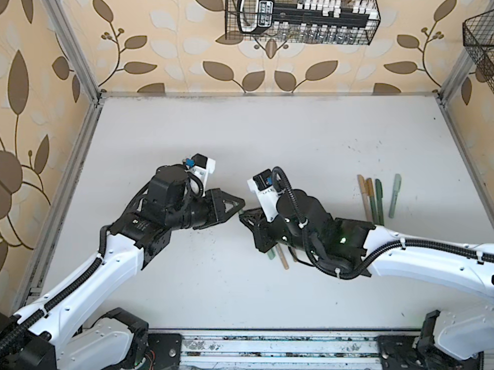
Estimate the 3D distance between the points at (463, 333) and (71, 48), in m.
1.186
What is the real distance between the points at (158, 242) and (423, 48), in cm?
96.8
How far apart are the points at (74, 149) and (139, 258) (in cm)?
72.8
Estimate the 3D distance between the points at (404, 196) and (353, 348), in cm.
41.2
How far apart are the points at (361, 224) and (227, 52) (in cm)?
72.5
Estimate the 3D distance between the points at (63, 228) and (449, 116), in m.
1.227
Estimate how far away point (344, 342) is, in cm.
77.2
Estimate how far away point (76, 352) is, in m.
0.526
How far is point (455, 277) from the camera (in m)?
0.475
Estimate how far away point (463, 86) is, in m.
1.196
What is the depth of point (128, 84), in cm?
125.9
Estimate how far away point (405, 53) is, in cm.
114.1
